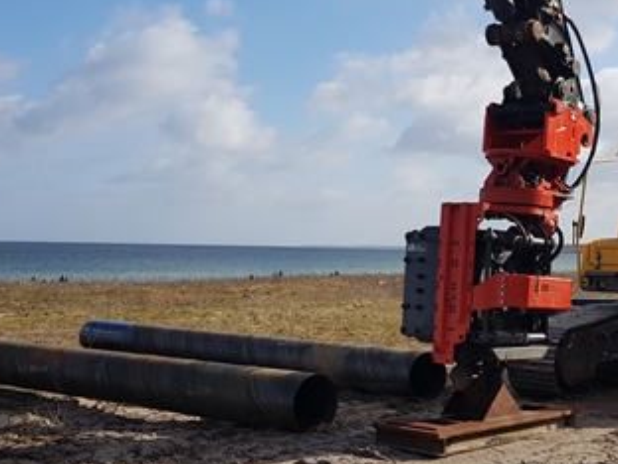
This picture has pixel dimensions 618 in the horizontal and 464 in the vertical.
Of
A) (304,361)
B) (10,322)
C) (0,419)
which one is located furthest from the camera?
(10,322)

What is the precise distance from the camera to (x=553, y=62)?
8.67m

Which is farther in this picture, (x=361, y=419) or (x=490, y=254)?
(x=361, y=419)

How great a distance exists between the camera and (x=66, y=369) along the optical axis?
10915mm

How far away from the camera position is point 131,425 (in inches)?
398

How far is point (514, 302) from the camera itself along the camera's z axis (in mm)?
8070

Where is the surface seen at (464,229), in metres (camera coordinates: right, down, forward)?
(1.28, -0.02, 8.15)

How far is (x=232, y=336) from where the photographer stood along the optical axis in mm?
12687

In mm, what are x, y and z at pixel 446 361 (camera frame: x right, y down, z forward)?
(1133, 1071, 8188)

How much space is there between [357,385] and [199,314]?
1117 centimetres

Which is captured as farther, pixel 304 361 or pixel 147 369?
pixel 304 361

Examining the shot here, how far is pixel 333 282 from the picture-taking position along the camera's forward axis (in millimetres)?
47346

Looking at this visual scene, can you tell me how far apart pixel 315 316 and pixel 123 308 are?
17.7ft

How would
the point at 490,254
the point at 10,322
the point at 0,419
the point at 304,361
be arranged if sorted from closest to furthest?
1. the point at 490,254
2. the point at 0,419
3. the point at 304,361
4. the point at 10,322

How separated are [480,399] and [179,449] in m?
2.66

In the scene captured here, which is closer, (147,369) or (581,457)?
(581,457)

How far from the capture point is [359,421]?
1004cm

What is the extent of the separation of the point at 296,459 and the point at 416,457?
3.27 ft

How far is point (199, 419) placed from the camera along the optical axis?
34.3ft

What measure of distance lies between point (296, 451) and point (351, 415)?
1.90m

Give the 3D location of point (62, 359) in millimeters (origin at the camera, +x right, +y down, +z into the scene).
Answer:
(-2613, 1365, 11024)

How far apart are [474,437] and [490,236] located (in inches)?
69.1

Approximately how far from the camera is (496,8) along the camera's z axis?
8.53 metres
